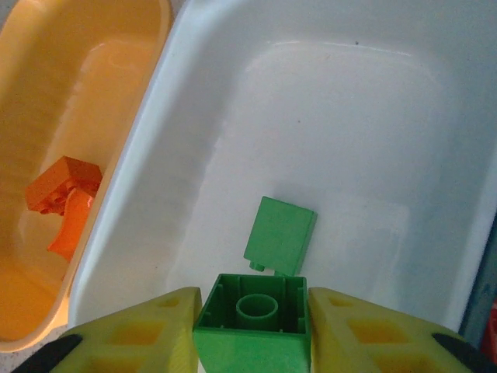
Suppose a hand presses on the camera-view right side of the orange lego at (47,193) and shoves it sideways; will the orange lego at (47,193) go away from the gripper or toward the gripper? away from the gripper
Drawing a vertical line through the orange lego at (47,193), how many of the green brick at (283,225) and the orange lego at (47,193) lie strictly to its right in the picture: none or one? one
